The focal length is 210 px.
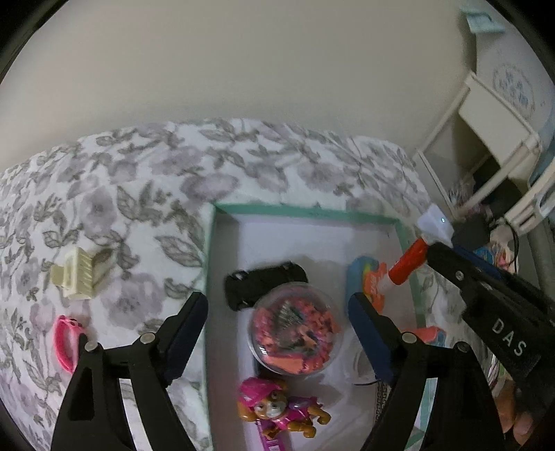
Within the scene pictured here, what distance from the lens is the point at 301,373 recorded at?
0.409ft

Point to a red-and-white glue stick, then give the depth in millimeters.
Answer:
(408, 264), 140 millimeters

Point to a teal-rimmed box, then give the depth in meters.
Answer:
(305, 210), 0.226 meters

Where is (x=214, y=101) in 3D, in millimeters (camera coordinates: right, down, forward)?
(-107, -234, 299)

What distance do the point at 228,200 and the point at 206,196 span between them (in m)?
0.027

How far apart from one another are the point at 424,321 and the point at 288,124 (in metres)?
0.366

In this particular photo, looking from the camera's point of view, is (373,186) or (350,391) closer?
(350,391)

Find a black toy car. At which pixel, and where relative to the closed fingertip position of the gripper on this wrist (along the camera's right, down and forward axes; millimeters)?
(264, 284), offset (-10, 5, 49)

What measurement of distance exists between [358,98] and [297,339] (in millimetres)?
406

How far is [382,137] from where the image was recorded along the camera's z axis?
1.311ft

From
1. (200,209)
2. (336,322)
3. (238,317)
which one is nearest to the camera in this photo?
(336,322)

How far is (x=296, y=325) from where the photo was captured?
143 millimetres

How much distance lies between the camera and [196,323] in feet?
0.300

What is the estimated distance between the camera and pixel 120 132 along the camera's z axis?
0.271m

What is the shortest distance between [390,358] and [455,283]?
77mm

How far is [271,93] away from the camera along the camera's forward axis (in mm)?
305

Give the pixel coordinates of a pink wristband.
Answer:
(66, 342)

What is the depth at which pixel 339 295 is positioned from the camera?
214 millimetres

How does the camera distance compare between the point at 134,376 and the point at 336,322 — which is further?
the point at 336,322

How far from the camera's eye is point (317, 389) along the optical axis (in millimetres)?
165

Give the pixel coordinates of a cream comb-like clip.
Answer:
(80, 274)

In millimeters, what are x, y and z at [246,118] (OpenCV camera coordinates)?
(-54, -212, 333)
